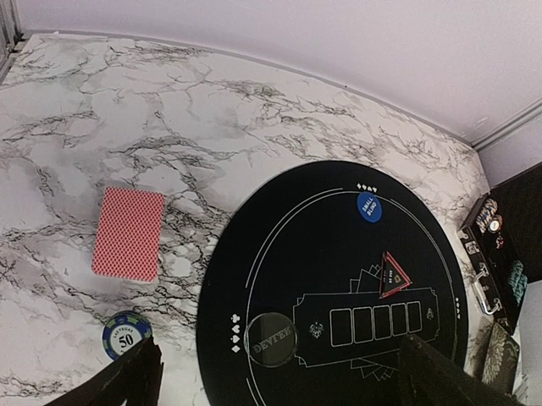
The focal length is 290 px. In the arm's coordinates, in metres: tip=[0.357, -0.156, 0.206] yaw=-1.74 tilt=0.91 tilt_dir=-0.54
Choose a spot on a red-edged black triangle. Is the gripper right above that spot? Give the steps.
Red-edged black triangle: at (394, 278)
Where the gripper would land: (195, 333)
Error right in the picture ≈ 0.277 m
Error up in the picture ≈ 0.066 m
Picture right, in the arm's axes = (cos(yaw), sin(yaw)) = (cos(-1.74), sin(-1.74)) = (-0.168, -0.986)
Picture up, in the arm's axes = (-sin(yaw), cos(yaw)) = (0.986, -0.168)
Move = error right · picture right + error up · picture up = 0.277 · (-0.168, -0.986) + 0.066 · (0.986, -0.168) = (0.019, -0.284) m
Target = tip + move = (0.357, -0.156) + (0.019, -0.284) = (0.376, -0.440) m
Distance to move = √(0.019² + (-0.284)²) = 0.285 m
Lined up (within 0.02 m)? 0.285 ≥ 0.02, so no
